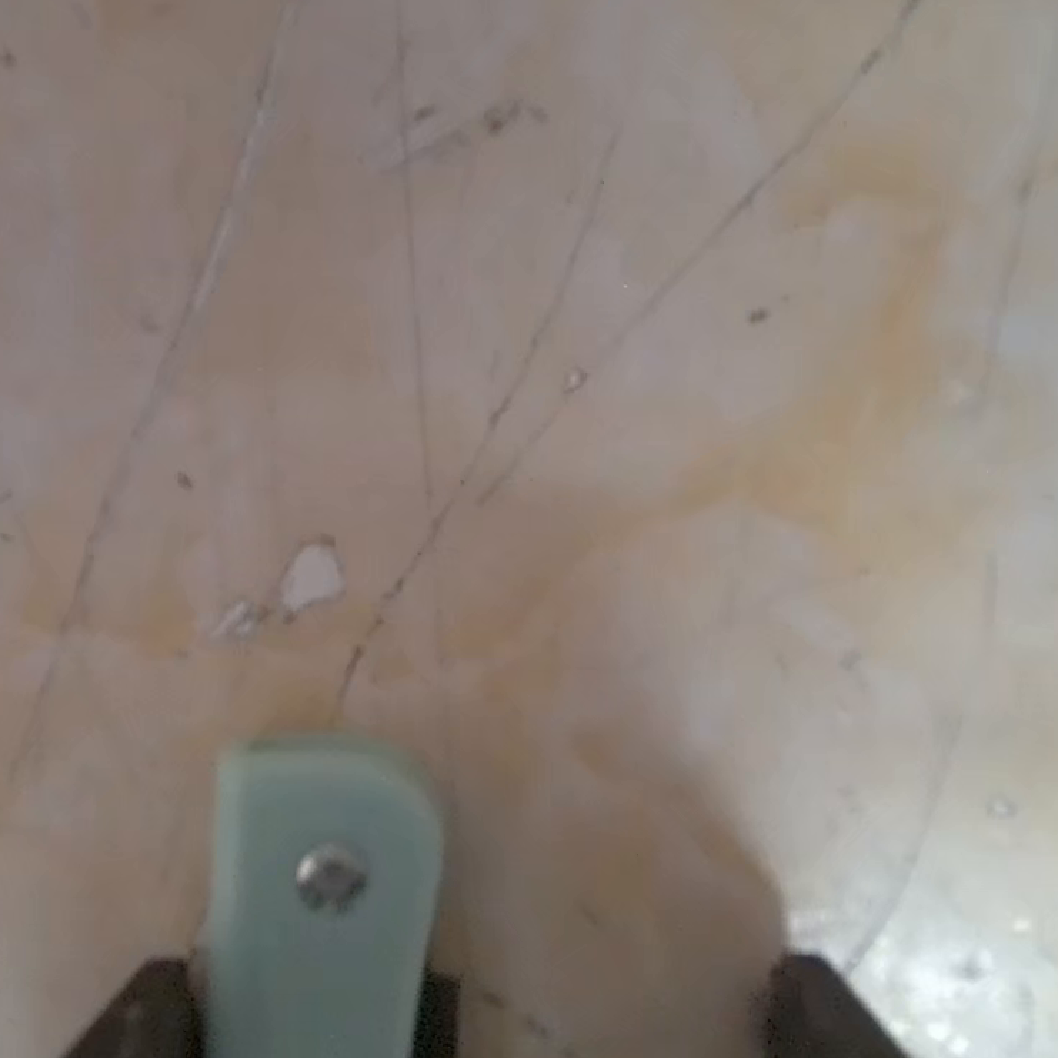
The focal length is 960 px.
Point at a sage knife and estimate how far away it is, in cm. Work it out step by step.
Position in the image: (321, 1041)
Edges: (204, 1032), (450, 1036)
Span in the image = sqrt((450 - 204)^2 + (1036 - 1032)^2) = 246 px
Real span: about 2.4 cm
Distance = focal length * real span / span in the image = 960 * 2.4 / 246 = 9.4 cm
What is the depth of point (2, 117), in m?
0.097
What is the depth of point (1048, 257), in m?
0.096
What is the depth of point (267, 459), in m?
0.097
